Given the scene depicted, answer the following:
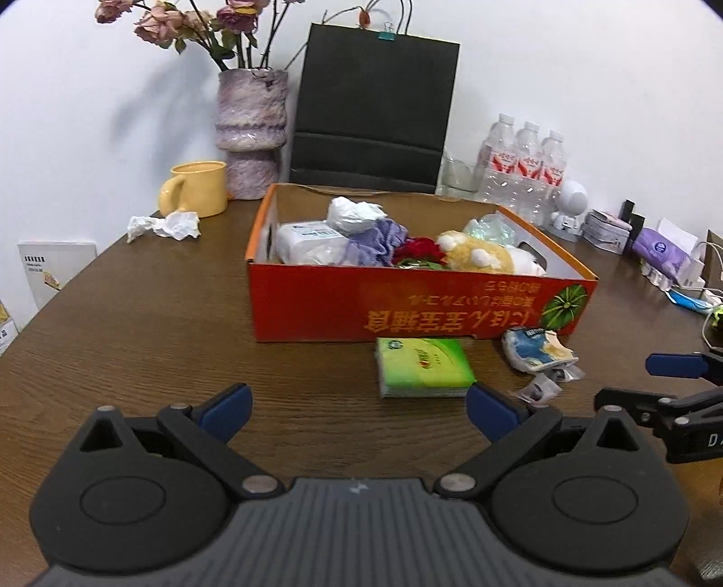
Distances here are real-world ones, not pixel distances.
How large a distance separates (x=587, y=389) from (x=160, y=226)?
21.33 inches

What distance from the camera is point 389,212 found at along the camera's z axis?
45.0cm

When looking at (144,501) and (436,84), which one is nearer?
(144,501)

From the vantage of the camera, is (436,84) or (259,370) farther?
(436,84)

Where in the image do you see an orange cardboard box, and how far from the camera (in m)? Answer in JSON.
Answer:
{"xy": [425, 307], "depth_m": 0.263}

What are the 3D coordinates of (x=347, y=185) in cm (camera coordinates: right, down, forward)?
(-2.2, -20.1, 55.8)

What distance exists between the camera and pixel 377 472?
0.179m

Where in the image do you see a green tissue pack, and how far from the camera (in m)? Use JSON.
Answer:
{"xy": [423, 366], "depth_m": 0.230}

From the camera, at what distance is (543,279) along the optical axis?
0.266 metres

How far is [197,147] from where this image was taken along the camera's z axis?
0.612 m

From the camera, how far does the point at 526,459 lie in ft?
0.225

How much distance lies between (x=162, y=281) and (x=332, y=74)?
410mm

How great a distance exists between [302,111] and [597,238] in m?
0.710

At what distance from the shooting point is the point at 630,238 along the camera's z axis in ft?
2.121

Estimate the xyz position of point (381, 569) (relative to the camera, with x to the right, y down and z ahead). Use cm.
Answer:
(0.3, 3.9, 3.8)

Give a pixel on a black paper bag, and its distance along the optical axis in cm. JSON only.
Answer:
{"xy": [373, 113], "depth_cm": 49.7}

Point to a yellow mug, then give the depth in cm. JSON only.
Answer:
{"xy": [197, 188], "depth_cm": 45.4}

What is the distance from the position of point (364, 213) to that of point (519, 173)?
45.1 cm

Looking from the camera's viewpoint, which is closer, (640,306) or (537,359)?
(537,359)

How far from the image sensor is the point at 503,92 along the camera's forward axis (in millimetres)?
558

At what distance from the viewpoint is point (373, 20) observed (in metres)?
0.483
